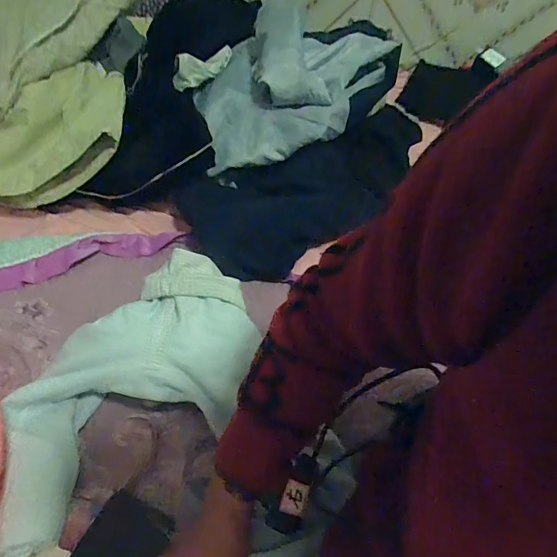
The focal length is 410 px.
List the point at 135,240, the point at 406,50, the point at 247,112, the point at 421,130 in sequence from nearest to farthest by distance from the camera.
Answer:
the point at 135,240 → the point at 247,112 → the point at 421,130 → the point at 406,50

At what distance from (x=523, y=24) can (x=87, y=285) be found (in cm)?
129.0

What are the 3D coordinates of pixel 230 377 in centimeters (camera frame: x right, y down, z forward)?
(-5.6, 11.5, 46.6)

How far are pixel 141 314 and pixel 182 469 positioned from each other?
0.616 ft

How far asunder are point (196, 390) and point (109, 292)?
0.28 metres

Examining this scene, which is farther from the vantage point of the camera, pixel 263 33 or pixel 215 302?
pixel 263 33

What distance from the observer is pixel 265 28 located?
83.3 centimetres

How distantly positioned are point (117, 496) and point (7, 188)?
541 mm

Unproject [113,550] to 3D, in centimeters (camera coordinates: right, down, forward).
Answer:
(-17.3, 28.5, 41.1)

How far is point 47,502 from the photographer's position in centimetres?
38.6

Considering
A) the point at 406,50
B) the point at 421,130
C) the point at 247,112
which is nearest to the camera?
the point at 247,112

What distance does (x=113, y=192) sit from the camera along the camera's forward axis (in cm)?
72.9

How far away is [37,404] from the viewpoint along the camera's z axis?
17.88 inches

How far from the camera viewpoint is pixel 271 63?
736mm

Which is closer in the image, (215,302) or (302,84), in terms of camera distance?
(215,302)

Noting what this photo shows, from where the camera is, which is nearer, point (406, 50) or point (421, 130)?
point (421, 130)

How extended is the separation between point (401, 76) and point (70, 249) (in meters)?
1.03

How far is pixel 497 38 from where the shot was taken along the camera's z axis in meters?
1.20

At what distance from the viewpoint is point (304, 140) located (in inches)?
30.45

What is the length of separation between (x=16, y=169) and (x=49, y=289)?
21.5cm

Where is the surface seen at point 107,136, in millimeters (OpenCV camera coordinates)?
(-258, -212, 632)

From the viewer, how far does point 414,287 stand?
30.3 centimetres

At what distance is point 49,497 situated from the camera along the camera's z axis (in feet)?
1.28
